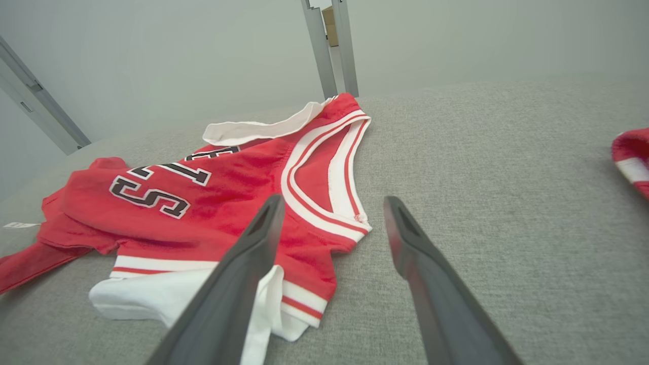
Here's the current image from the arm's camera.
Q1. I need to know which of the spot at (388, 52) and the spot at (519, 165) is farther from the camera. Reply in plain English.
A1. Between the spot at (388, 52) and the spot at (519, 165), the object deeper in the scene is the spot at (388, 52).

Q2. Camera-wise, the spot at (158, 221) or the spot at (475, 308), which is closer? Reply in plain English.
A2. Of the spot at (158, 221) and the spot at (475, 308), the lower depth value goes to the spot at (475, 308).

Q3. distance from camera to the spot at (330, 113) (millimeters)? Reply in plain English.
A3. The camera is separated from the spot at (330, 113) by 280 mm.

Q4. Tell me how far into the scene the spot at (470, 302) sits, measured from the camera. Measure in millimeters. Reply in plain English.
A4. Looking through the camera, the spot at (470, 302) is about 63 mm away.

